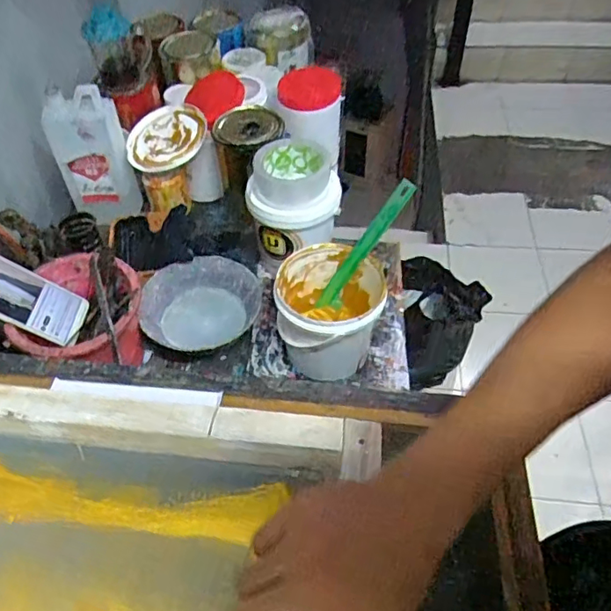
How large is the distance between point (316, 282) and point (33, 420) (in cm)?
37.7

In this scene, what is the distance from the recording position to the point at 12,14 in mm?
832

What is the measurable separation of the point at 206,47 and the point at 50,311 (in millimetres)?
591

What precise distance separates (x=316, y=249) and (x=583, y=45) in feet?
7.368

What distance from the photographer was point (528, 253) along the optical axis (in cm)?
201.5

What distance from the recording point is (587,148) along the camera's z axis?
2.215m

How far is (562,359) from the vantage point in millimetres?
356

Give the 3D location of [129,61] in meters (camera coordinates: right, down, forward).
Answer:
(-0.285, -0.392, 0.896)

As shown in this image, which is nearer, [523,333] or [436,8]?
[523,333]

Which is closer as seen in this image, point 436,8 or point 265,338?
point 265,338

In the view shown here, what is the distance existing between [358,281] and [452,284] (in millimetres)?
869

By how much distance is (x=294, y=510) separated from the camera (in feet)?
1.032

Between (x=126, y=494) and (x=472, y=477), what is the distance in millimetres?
274

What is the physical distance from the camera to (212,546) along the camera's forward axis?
1.364 feet

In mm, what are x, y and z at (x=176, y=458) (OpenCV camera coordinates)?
(-110, 130, 461)

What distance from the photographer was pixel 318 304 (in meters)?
0.692

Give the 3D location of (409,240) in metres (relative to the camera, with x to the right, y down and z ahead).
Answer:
(0.370, -0.232, 2.034)

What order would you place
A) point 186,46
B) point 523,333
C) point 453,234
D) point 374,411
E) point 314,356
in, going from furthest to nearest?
point 453,234, point 186,46, point 314,356, point 374,411, point 523,333

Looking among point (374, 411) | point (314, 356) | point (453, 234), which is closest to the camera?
point (374, 411)

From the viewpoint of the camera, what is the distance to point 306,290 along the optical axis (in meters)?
0.714

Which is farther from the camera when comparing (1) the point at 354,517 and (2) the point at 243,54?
(2) the point at 243,54

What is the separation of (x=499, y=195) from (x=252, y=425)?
1943 millimetres

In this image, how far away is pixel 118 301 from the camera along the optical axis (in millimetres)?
625
